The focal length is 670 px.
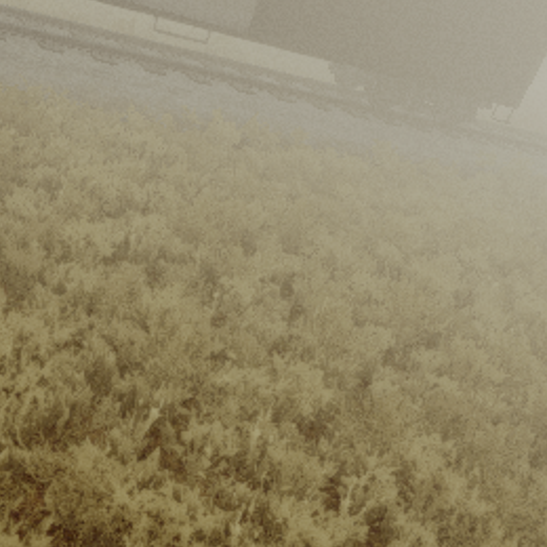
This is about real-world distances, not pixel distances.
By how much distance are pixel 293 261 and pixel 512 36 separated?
34.9 ft

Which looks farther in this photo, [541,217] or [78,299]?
[541,217]

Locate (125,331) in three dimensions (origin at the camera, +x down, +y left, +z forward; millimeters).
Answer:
(484, 1251, 5452)

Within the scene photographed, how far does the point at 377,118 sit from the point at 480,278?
718 centimetres

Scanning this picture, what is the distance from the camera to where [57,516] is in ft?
12.9

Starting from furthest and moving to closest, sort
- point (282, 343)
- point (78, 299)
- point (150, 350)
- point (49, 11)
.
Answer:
point (49, 11), point (282, 343), point (78, 299), point (150, 350)

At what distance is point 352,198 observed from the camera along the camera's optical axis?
35.9 feet

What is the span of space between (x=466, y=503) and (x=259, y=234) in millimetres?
4406

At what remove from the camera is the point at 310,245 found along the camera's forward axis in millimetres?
9045

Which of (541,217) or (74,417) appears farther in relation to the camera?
(541,217)

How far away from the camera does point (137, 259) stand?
7353mm

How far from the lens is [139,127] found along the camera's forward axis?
1035 cm

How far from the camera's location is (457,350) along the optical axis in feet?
24.0

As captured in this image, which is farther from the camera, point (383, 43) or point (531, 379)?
point (383, 43)

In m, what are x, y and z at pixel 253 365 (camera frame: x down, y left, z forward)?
(0.83, 0.21, 6.10)

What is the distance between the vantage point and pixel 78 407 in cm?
493

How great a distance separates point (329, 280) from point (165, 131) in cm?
370

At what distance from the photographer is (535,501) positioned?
5930 millimetres

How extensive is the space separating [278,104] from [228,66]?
87.0 inches

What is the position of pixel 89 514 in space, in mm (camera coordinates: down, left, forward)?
(1463, 1129, 3939)

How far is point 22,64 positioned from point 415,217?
7.05m

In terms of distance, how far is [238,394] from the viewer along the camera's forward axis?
18.1 feet

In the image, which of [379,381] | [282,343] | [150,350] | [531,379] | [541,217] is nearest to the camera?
[150,350]
